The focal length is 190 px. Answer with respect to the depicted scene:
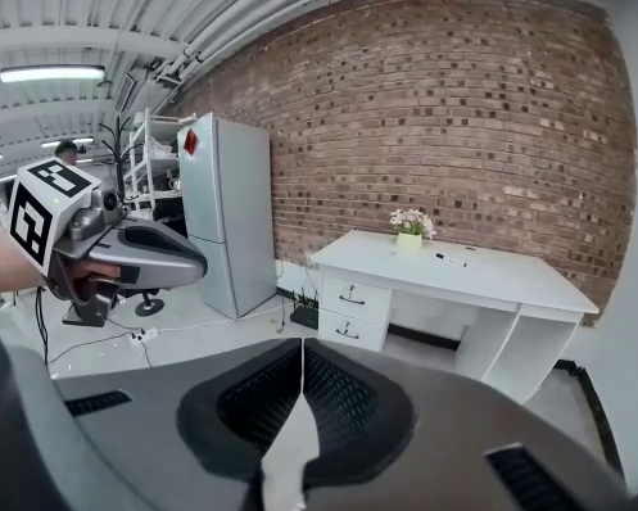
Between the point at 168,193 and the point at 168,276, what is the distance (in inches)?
98.00

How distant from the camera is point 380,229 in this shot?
1321 mm

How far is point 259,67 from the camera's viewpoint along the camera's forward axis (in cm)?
131.7

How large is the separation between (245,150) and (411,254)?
1.318m

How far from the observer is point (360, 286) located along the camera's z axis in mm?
854

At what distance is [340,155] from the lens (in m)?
1.290

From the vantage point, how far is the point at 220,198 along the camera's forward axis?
1.180 m

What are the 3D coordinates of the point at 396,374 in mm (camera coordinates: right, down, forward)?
(30, 46, 68)

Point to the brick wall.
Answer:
(475, 111)

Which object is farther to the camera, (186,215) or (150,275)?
(186,215)

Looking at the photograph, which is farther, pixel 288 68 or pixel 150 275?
pixel 288 68

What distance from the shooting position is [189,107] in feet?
6.516

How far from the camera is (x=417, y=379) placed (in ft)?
0.206

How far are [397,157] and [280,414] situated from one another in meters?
1.352

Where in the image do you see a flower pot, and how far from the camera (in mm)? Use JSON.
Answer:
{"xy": [412, 226], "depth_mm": 936}

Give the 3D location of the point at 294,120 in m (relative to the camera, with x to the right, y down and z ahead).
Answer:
(-0.185, -1.099, 1.359)

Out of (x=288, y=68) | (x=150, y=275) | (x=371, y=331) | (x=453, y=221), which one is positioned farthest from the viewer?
(x=288, y=68)

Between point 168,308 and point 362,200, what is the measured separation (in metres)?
2.044

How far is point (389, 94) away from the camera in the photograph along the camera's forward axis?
98.7cm
